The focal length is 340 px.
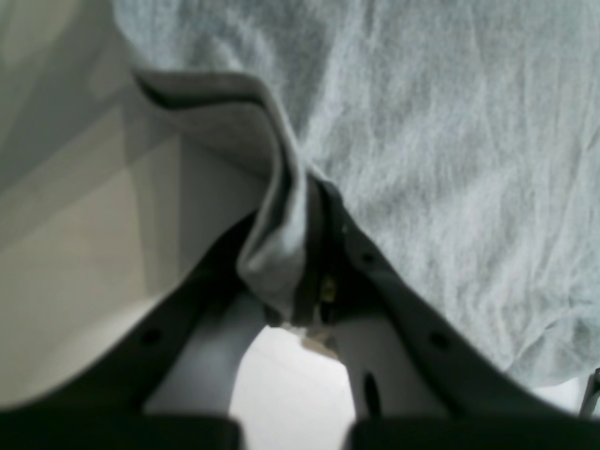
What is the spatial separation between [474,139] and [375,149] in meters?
0.063

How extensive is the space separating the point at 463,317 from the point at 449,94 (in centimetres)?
10.7

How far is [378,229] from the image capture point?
0.141 metres

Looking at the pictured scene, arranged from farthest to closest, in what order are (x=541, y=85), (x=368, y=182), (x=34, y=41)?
(x=541, y=85) > (x=368, y=182) > (x=34, y=41)

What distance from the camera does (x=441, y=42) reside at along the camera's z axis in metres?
0.151

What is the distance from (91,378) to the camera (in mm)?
53

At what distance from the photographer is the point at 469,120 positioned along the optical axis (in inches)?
6.45

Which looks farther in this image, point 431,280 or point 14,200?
point 431,280

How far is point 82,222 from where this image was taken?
88mm

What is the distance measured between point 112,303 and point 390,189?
108mm

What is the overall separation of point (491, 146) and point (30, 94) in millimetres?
187

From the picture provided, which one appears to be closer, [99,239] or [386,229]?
[99,239]

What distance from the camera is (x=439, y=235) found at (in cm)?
15.8

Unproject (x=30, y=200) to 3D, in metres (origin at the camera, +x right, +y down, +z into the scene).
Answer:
(-0.066, -0.006, 0.083)

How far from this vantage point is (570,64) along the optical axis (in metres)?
0.212

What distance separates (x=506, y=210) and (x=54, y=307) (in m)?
0.201

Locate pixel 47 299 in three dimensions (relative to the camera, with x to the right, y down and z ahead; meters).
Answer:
(-0.064, 0.019, 0.085)

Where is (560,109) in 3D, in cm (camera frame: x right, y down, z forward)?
(16.0, -7.1, 20.9)

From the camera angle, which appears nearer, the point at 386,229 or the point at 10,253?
the point at 10,253

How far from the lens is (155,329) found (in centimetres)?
6.3

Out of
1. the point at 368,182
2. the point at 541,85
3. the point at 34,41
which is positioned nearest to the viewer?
the point at 34,41

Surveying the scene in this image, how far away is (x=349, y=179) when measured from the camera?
0.432 ft

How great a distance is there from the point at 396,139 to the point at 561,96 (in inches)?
5.66
